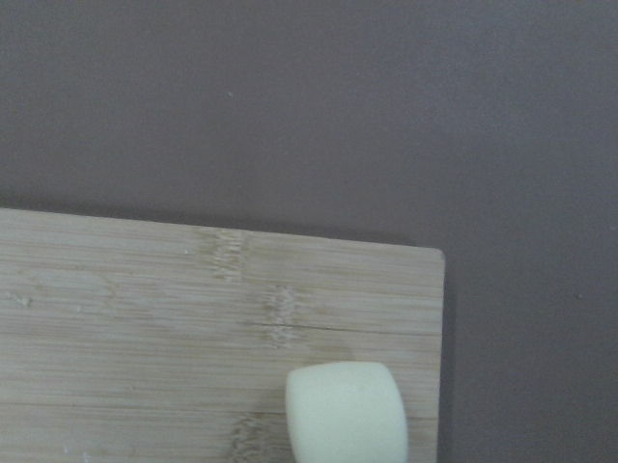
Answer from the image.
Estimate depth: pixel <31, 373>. Approx. 0.150 meters
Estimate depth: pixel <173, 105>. Approx. 0.185 meters
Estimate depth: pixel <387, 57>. Approx. 0.202 meters
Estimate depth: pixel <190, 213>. Approx. 0.180 meters
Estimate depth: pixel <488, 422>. Approx. 0.189 meters
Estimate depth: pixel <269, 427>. Approx. 0.160 meters
